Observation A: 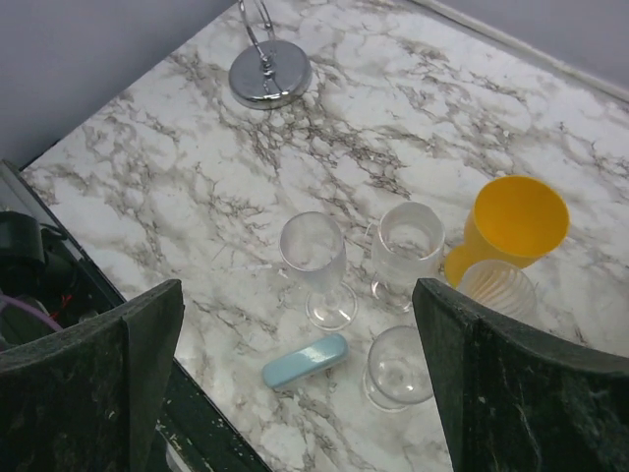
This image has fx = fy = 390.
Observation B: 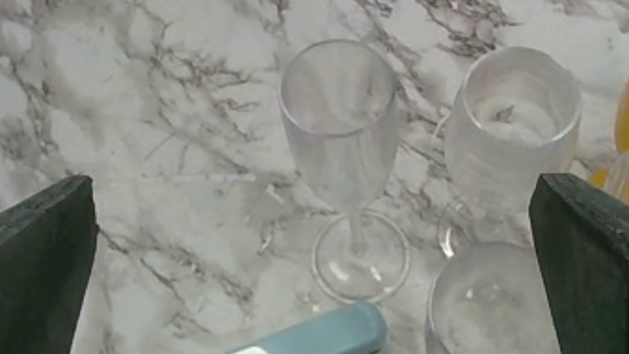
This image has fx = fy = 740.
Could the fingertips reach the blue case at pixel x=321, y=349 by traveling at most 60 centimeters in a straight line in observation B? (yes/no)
Yes.
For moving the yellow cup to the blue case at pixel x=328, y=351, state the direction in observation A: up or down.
Down.
